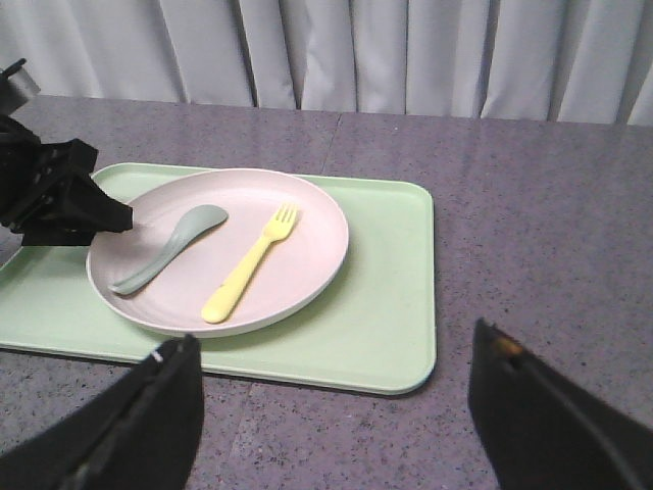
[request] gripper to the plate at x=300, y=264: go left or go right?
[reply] Left
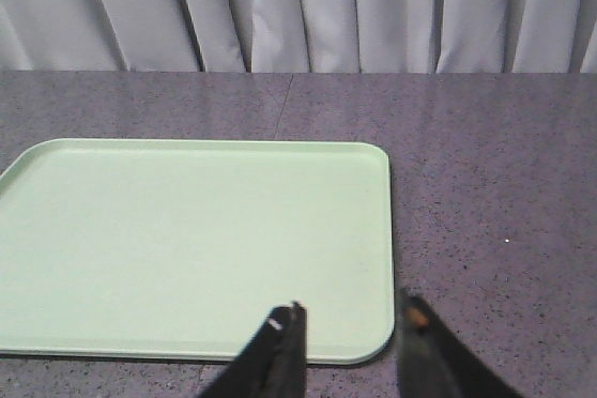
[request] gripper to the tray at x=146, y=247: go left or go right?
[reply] Left
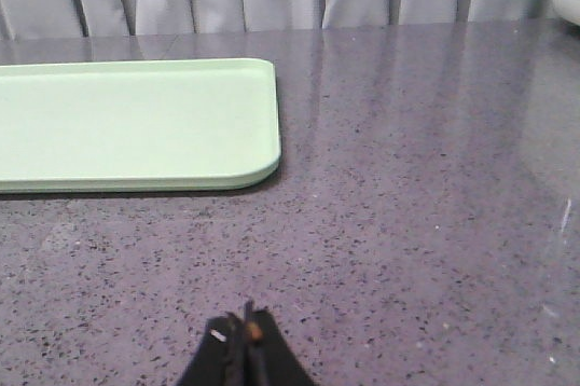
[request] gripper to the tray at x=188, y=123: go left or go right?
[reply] Left
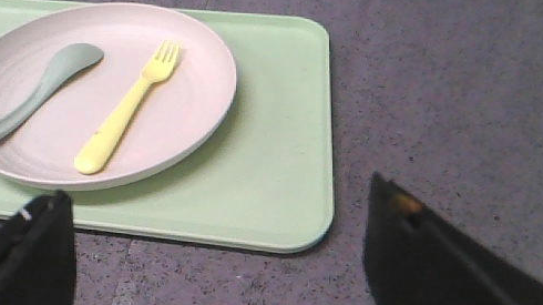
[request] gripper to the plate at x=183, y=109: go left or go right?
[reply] Left
